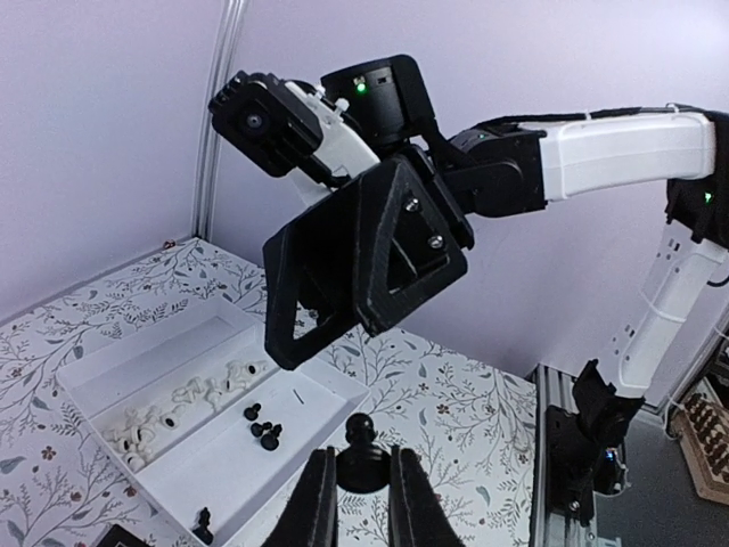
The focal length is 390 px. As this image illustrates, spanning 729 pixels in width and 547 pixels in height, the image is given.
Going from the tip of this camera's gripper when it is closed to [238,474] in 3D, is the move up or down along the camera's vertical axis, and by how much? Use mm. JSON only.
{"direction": "down", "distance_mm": 151}

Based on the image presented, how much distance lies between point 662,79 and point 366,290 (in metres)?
0.591

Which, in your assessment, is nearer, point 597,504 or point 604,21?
point 597,504

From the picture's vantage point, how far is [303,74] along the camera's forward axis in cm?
61.0

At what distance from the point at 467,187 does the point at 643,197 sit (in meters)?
0.443

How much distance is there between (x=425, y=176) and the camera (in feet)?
0.643

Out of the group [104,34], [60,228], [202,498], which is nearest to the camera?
[202,498]

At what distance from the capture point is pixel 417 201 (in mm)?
174

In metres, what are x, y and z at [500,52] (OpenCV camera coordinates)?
(0.205, -0.316, 0.487)

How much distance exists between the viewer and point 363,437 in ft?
0.331

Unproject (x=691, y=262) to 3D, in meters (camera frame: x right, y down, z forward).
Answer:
(0.314, -0.005, 0.277)

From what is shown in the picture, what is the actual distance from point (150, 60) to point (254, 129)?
517 millimetres

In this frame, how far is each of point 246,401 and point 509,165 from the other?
36.7cm

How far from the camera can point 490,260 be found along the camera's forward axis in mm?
611

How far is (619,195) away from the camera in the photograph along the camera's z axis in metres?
0.500

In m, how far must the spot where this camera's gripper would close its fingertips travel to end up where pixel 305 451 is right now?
0.328

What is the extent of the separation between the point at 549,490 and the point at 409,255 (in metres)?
0.399

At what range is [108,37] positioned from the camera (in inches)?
16.22

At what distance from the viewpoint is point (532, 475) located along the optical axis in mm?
409

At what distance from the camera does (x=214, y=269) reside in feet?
2.172

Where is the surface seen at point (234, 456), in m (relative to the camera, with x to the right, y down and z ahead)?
(-0.130, 0.192, 0.351)

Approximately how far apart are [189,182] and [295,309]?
66.5cm

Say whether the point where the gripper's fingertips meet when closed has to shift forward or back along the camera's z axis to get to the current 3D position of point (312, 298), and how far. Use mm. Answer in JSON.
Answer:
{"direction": "forward", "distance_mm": 109}

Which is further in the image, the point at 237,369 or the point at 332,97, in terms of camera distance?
the point at 237,369

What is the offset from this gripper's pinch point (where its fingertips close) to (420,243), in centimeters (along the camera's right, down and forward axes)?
(2.7, -6.3, 8.4)

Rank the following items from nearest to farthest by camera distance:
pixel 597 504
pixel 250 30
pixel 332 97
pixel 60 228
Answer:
pixel 332 97 < pixel 597 504 < pixel 60 228 < pixel 250 30

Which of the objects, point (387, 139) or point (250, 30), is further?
point (250, 30)
